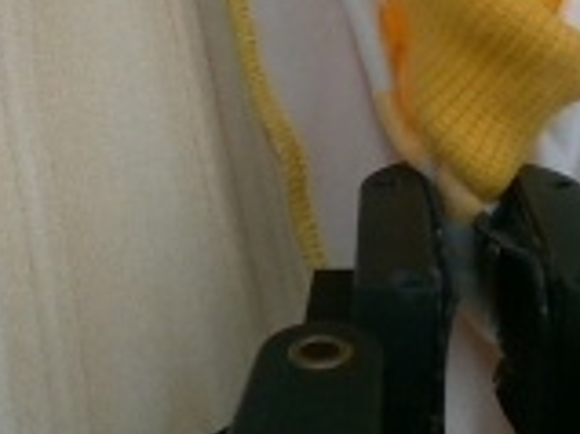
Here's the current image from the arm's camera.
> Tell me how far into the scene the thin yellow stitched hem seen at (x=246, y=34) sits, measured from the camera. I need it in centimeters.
12.9
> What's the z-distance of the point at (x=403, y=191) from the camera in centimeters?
9.2
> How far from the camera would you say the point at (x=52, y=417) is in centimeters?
11.6
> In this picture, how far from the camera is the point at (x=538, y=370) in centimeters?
7.6
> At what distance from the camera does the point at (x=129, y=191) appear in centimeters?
12.3
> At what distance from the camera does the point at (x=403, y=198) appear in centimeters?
9.1
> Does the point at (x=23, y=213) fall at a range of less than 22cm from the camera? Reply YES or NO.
YES
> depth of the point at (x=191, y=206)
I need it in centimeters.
12.4
